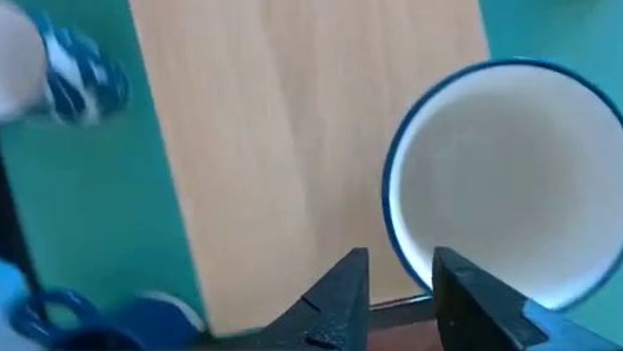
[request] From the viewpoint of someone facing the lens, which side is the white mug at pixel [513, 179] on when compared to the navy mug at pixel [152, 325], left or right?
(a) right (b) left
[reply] b
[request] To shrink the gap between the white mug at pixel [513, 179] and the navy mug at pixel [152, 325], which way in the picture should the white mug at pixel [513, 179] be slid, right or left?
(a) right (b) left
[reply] b
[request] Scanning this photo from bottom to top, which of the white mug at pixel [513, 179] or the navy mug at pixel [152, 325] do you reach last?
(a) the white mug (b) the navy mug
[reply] a
